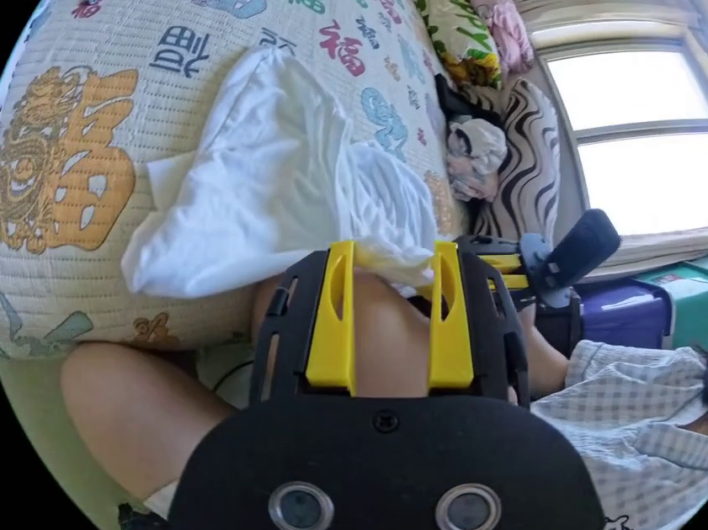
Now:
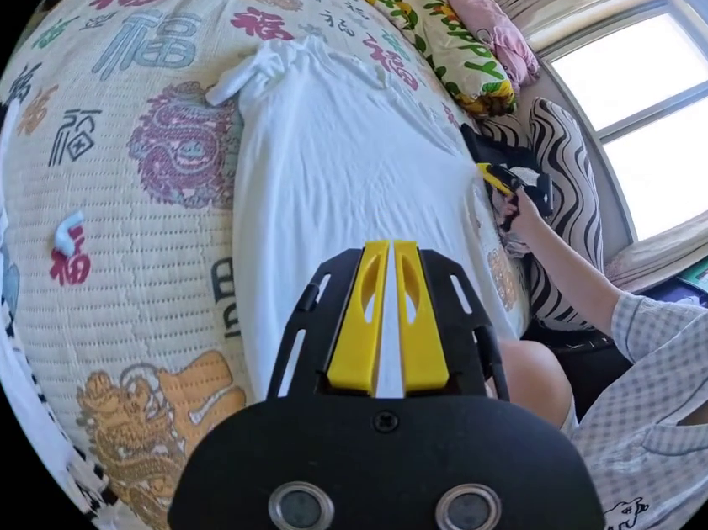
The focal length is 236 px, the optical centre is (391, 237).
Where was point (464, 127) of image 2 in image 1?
[439, 77]
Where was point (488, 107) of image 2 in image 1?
[473, 77]
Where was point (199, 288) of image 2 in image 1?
[155, 36]
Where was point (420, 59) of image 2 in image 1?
[416, 13]
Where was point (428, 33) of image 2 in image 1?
out of view
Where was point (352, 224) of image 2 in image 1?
[287, 53]
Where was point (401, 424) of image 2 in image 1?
on the gripper
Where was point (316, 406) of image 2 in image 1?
on the gripper
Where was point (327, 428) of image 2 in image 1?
on the gripper
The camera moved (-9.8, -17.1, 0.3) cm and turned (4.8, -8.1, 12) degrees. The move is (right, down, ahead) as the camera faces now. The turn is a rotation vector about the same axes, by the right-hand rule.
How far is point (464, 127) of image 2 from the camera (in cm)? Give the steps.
Same point in image 1: (439, 77)
Lens distortion: too large to triangulate
Depth ≈ 75.3 cm
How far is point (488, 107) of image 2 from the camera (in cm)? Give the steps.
Same point in image 1: (473, 77)
Lens distortion: too large to triangulate
Depth ≈ 99.7 cm
